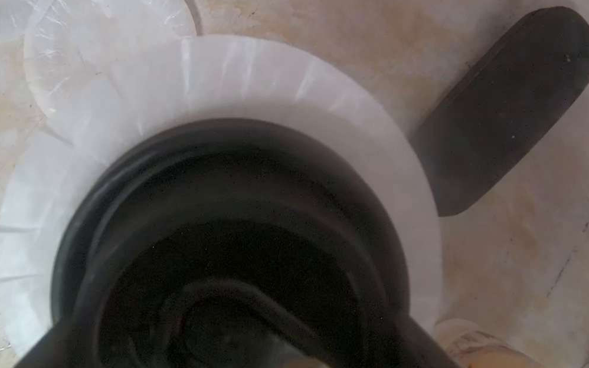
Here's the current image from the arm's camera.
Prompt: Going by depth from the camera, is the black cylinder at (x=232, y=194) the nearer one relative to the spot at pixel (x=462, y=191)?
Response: yes

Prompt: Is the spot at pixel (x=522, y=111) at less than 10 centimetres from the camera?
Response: no

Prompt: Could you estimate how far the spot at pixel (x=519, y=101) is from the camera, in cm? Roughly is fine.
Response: The spot at pixel (x=519, y=101) sits about 29 centimetres away.

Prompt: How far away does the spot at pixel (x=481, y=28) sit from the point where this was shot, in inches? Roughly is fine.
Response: It's roughly 12 inches from the lens.

